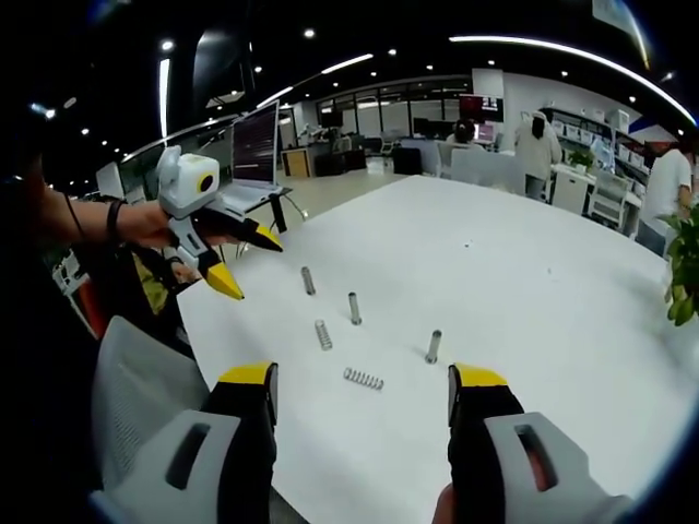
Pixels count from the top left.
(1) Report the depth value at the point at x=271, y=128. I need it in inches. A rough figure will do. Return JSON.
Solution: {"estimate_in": 19}
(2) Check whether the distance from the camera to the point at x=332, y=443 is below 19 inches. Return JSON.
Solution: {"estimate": true}
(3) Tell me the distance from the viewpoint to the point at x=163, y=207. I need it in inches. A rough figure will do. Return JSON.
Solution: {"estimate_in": 8}
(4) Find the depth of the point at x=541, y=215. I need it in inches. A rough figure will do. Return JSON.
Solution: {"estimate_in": 25}
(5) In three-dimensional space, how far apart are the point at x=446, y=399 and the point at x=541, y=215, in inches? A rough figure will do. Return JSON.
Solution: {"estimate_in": 31}
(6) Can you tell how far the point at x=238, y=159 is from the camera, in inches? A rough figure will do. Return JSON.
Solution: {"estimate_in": 26}
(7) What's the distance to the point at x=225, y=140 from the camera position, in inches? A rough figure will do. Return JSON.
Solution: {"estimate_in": 180}
